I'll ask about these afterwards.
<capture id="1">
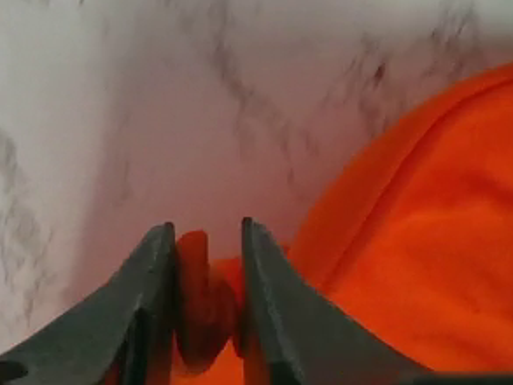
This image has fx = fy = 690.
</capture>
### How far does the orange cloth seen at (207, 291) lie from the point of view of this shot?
About 12.7 centimeters.

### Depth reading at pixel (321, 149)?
Around 29.1 centimeters.

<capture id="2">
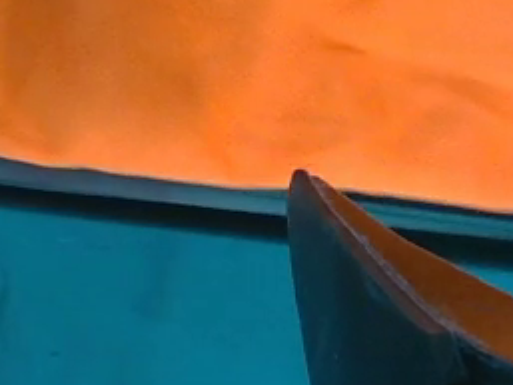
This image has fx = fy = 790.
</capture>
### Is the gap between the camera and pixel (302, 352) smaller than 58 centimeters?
yes

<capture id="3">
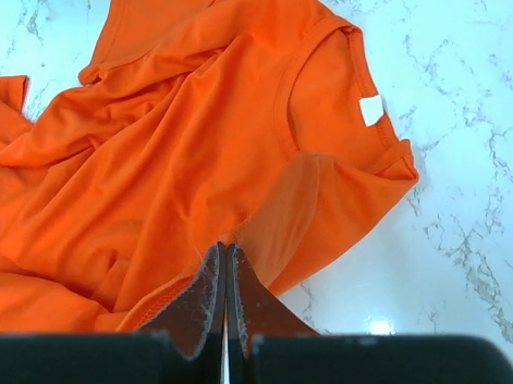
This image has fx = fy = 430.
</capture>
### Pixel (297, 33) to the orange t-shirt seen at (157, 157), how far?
Roughly 16.9 centimeters.

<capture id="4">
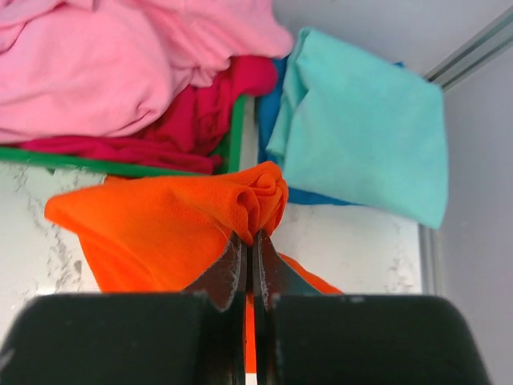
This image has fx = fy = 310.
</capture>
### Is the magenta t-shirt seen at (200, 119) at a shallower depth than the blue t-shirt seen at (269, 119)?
yes

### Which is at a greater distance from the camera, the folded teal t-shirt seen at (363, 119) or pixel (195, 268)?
The folded teal t-shirt seen at (363, 119) sits farther back.

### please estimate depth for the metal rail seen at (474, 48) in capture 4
Depth: 42.8 centimeters.

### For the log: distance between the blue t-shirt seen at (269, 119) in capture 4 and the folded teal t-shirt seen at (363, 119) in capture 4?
About 11.2 centimeters apart.

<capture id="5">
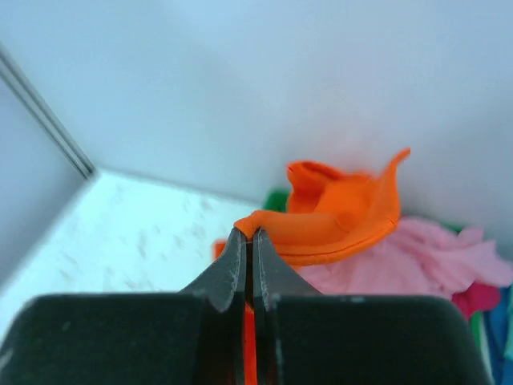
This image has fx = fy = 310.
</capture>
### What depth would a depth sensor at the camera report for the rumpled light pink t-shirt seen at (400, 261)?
50.4 centimeters, roughly.

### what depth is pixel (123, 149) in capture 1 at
Approximately 27.0 centimeters.

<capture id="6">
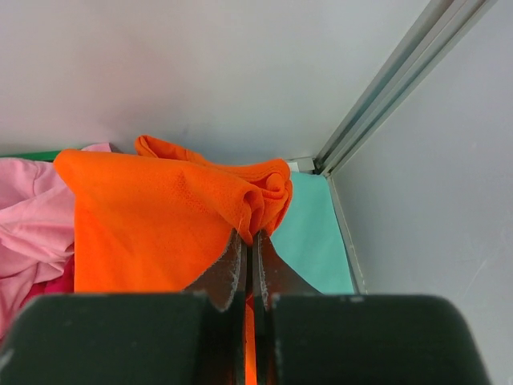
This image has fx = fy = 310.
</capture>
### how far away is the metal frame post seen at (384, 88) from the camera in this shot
34.7 centimeters or so.

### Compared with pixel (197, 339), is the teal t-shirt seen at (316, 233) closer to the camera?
no

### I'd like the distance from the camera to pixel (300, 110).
Its depth is about 37.8 centimeters.

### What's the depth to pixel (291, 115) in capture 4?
Estimated at 35.7 centimeters.

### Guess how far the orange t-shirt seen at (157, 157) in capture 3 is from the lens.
37.9 centimeters or so.

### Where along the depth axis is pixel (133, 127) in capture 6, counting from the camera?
About 34.4 centimeters.

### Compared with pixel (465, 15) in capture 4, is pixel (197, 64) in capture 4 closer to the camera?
yes

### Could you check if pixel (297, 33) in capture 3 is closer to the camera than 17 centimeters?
no

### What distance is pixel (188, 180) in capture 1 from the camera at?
Roughly 28.1 centimeters.

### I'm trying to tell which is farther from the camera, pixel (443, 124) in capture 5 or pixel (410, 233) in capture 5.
Pixel (410, 233) in capture 5 is deeper.

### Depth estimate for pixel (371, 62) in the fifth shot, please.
39.6 centimeters from the camera.

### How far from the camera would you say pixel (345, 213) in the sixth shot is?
About 48.8 centimeters from the camera.

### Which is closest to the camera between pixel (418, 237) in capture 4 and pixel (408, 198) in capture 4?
Pixel (408, 198) in capture 4, I think.

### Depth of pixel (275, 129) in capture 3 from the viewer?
Somewhere near 37.5 centimeters.

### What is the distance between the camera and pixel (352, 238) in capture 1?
It's 27.1 centimeters away.

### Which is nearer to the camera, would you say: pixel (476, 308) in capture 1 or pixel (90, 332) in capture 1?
I'd say pixel (90, 332) in capture 1.

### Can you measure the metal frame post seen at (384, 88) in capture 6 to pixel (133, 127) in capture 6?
28.2 centimeters or so.

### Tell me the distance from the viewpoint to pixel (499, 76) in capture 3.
It's 36.1 centimeters away.

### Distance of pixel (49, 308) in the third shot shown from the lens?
Roughly 32.8 centimeters.

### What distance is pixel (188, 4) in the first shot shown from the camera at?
I'd estimate 25.7 centimeters.

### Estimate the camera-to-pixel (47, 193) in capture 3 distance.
37.1 centimeters, roughly.

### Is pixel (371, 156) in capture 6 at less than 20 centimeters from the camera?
no

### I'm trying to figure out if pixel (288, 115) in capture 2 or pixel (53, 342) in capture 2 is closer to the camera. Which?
Pixel (288, 115) in capture 2 sits closer.

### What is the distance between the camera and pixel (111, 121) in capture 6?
32.7 centimeters from the camera.

